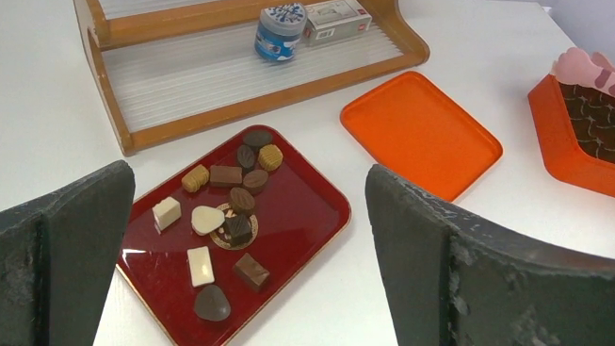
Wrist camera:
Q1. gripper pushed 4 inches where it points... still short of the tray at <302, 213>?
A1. Yes

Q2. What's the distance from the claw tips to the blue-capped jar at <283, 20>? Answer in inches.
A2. 16.8

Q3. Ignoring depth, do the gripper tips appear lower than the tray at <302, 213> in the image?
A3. No

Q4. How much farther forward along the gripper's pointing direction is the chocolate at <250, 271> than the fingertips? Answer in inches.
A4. 2.4

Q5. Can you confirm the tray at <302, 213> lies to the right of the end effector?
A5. Yes

